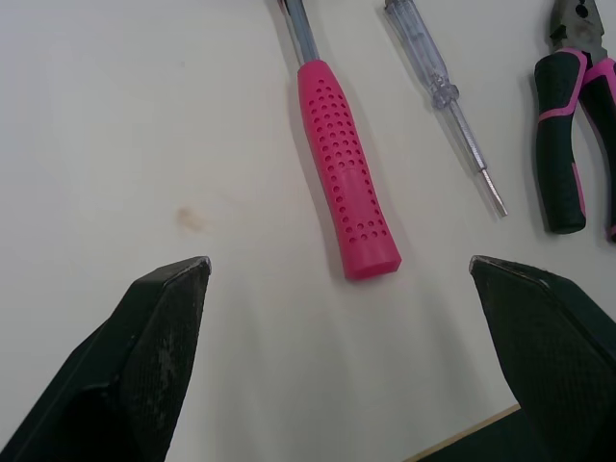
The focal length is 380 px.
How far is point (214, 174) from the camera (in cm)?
16.5
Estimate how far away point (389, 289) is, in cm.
16.1
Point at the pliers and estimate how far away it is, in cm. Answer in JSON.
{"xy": [580, 71], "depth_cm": 18.5}
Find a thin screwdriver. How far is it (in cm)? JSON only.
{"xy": [369, 250], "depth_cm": 15.4}
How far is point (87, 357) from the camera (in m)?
0.057
